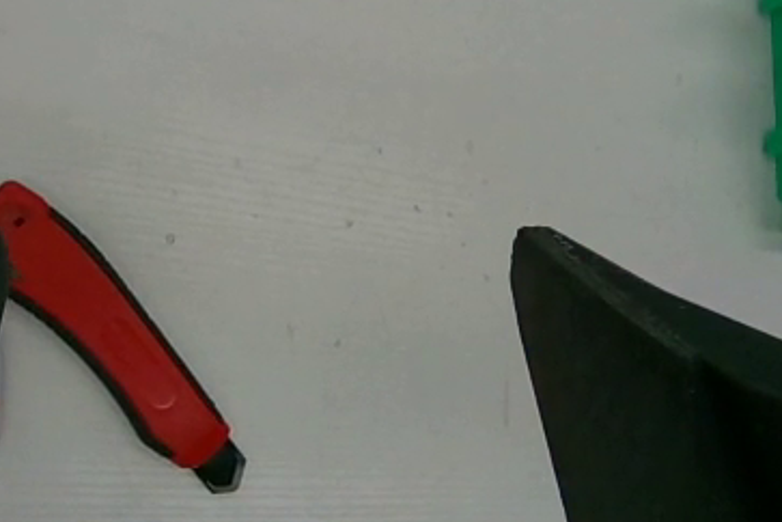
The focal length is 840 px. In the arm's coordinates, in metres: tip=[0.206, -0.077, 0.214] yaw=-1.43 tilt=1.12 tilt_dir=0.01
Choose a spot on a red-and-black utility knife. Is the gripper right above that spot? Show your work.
Red-and-black utility knife: pixel (65, 281)
Going straight down, the gripper lands at: (142, 302)
Error right in the image ~ -0.032 m
Error up in the image ~ 0.007 m
Image right, in the arm's axes = (cos(yaw), sin(yaw)) = (cos(-1.43), sin(-1.43)) = (0.140, -0.990)
Image up, in the arm's axes = (-sin(yaw), cos(yaw)) = (0.990, 0.140)
Move = error right * image right + error up * image up = -0.032 * (0.140, -0.990) + 0.007 * (0.990, 0.140) = (0.002, 0.033) m
Goal = tip + move = (0.206, -0.077) + (0.002, 0.033) = (0.208, -0.044) m
Distance to move = sqrt(0.002**2 + 0.033**2) = 0.033 m
Lined up (within 0.02 m)? 0.033 >= 0.02, so no
